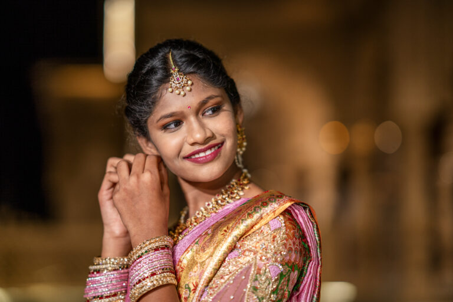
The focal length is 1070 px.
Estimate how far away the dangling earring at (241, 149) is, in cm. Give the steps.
Opposite edges: (242, 126), (240, 168)
Real size ≈ 6.3 cm
Size in the image = √((242 − 240)² + (168 − 126)²) = 42 px
Depth = focal length × real size ÷ size in the image = 1070 × 6.3 ÷ 42 = 160.5 cm
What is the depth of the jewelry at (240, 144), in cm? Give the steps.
Opposite edges: (241, 125), (239, 168)
Real size ≈ 6.4 cm
Size in the image = √((241 − 239)² + (168 − 125)²) = 43 px
Depth = focal length × real size ÷ size in the image = 1070 × 6.4 ÷ 43 = 159.3 cm
